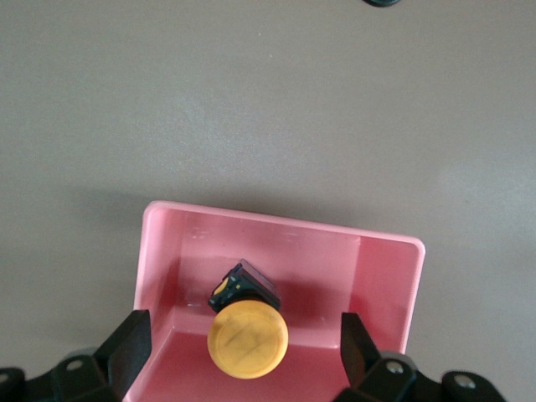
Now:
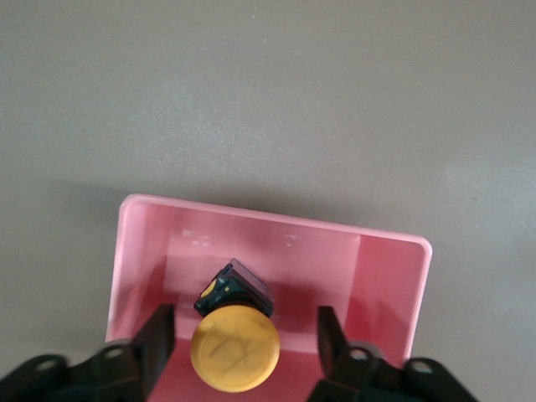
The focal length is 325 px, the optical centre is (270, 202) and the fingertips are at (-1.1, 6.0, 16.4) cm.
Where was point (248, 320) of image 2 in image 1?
[260, 313]
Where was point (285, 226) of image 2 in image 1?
[290, 229]
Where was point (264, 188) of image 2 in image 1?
[270, 193]
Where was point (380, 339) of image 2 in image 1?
[379, 333]
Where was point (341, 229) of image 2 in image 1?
[342, 231]
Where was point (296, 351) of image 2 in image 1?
[301, 344]
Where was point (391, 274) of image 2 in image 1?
[388, 272]
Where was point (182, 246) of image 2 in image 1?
[194, 248]
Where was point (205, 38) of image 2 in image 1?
[215, 55]
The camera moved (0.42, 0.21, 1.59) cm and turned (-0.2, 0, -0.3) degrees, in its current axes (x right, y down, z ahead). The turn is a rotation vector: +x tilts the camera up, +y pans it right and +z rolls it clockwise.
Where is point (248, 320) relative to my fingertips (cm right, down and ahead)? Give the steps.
Match in image 1: (260, 313)
Lens distortion: small, but there's too little parallax to triangulate reliably
Depth ~ 14.0 cm
Right of the camera = (x - centre x) * depth / focal length = (248 - 270) * 14.0 / 325 = -0.9 cm
Down from the camera = (y - centre y) * depth / focal length = (320 - 202) * 14.0 / 325 = 5.1 cm
From the fingertips = (right, down, depth) - fingertips = (-0.9, 5.1, 14.0) - (-1.1, 6.0, 16.4) = (0.2, -0.9, -2.4) cm
Would the fingertips close on that exact spot? maybe
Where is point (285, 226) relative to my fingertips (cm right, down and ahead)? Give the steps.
Match in image 1: (290, 229)
Lens distortion: small
Without the rotation = (290, 229) rotated by (0.2, 0, 0.3) degrees = (290, 228)
Disparity in x = 290 - 285 = 5 px, too small to triangulate
Depth ~ 21.5 cm
Right of the camera = (x - centre x) * depth / focal length = (285 - 270) * 21.5 / 325 = 1.0 cm
Down from the camera = (y - centre y) * depth / focal length = (226 - 202) * 21.5 / 325 = 1.6 cm
From the fingertips = (right, down, depth) - fingertips = (1.0, 1.6, 21.5) - (-1.1, 6.0, 16.4) = (2.1, -4.4, 5.1) cm
Would the fingertips close on that exact spot? no
